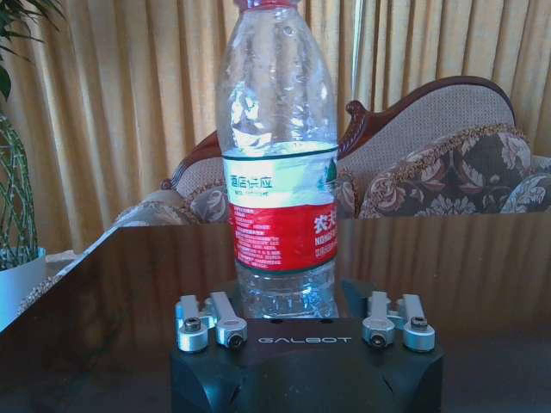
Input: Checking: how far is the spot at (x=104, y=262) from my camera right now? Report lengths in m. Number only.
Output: 0.33
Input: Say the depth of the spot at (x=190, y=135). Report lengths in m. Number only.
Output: 2.06
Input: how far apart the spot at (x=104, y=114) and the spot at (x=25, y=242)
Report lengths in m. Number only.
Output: 0.86
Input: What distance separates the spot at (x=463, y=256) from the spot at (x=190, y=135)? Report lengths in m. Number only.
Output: 1.93
